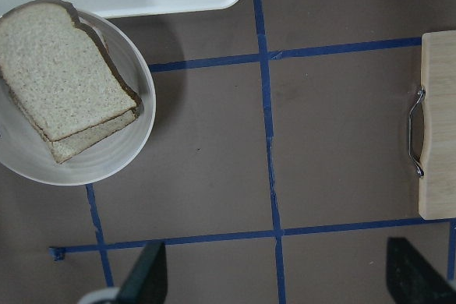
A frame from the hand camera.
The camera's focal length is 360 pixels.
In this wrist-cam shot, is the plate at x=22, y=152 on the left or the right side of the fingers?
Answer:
Left
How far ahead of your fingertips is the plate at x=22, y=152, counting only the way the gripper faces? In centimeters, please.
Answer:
27.8 cm
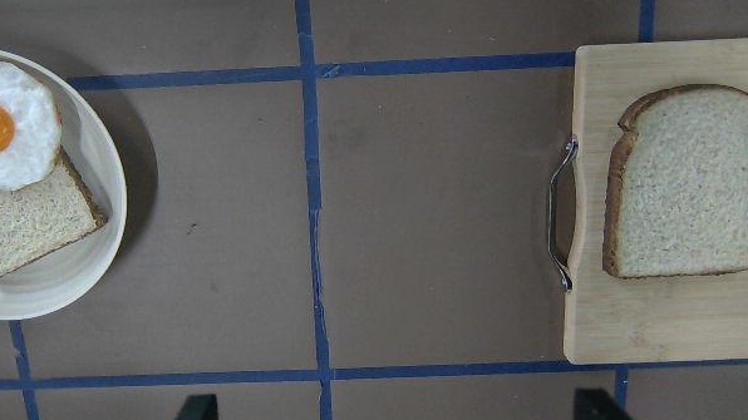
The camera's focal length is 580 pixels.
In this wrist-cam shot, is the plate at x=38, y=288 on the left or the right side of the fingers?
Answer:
Left
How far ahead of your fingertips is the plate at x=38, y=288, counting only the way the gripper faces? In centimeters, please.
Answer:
28.1 cm
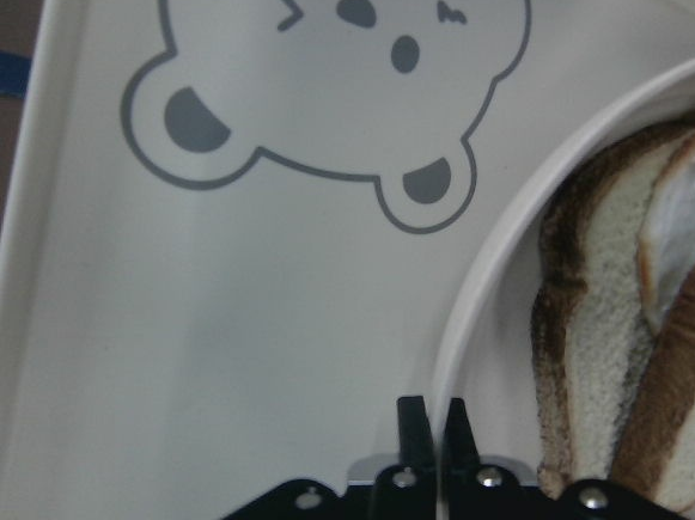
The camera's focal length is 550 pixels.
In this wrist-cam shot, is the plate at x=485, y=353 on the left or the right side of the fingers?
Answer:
Right
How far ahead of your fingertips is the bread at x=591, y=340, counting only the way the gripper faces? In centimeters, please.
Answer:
0.8 cm
